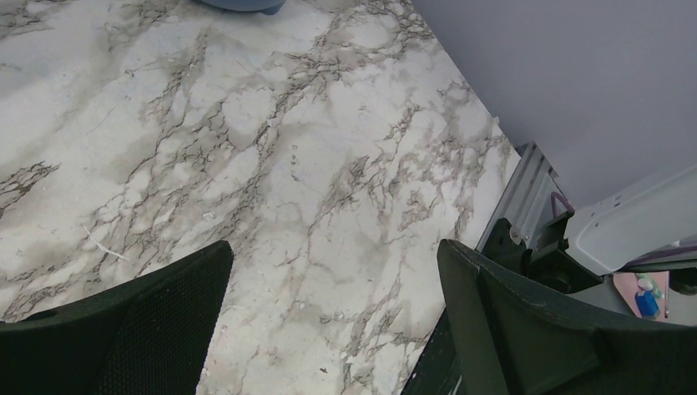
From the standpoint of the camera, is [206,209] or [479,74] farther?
[479,74]

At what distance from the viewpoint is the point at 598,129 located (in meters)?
0.614

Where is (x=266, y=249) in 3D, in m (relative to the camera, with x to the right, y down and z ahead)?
(-0.079, 0.050, 0.351)

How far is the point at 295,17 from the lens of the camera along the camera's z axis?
45.3 cm

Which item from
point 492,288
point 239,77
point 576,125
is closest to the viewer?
point 492,288

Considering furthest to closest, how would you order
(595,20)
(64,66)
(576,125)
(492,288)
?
(576,125)
(595,20)
(64,66)
(492,288)

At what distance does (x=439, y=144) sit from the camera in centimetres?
54.3

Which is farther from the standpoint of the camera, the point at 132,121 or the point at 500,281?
the point at 132,121

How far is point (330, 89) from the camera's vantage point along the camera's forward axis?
45.3 centimetres

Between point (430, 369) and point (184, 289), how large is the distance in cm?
38.6

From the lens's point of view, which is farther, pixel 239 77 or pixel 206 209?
pixel 239 77

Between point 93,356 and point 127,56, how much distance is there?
340 millimetres

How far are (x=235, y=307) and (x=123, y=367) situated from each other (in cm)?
25.6

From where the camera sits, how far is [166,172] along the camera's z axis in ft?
1.048

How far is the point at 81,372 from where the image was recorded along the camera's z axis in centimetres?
6.5

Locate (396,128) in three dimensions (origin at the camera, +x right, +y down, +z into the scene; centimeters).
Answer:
(6.7, -9.5, 50.1)

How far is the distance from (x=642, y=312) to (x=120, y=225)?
0.945 metres

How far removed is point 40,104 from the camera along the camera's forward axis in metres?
0.282

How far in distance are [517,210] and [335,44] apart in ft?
1.308

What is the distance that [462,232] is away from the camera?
0.516 meters

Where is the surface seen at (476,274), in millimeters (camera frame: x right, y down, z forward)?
(38, 23, 108)

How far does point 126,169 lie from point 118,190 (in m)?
0.019

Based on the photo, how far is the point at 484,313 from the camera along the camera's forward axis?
10.1 cm
